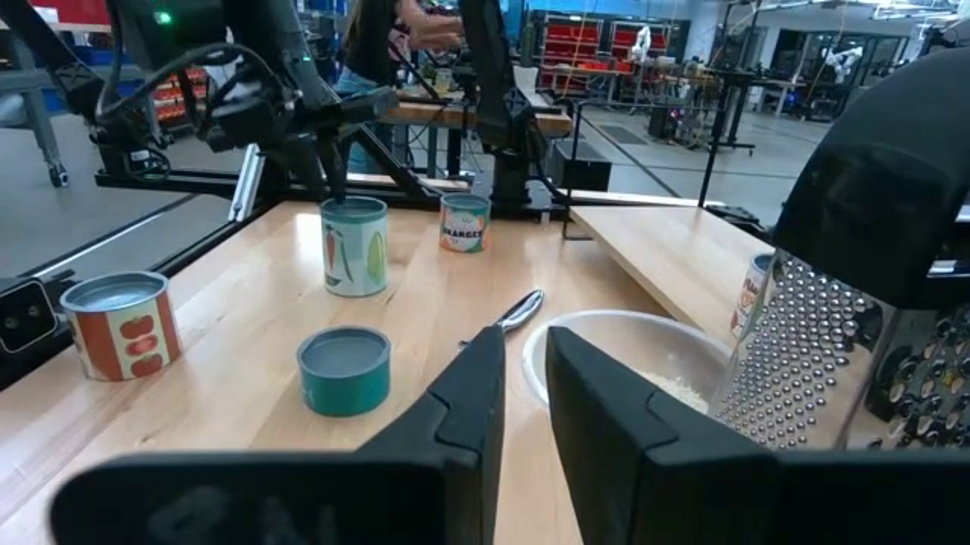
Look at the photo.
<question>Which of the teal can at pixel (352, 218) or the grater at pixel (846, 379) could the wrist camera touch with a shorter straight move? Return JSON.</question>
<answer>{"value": "the grater"}</answer>
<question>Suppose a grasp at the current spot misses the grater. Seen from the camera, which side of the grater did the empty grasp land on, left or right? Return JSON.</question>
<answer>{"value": "left"}</answer>
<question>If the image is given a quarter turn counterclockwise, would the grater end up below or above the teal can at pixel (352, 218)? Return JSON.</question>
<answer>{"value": "above"}</answer>
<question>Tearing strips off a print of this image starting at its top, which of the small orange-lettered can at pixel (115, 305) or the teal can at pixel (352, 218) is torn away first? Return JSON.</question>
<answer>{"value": "the teal can"}</answer>
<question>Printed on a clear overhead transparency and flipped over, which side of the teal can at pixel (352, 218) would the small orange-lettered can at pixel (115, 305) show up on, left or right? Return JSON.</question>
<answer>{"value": "right"}</answer>
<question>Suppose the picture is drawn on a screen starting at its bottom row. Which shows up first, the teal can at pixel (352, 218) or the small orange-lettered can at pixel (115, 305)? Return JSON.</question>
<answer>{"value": "the small orange-lettered can"}</answer>
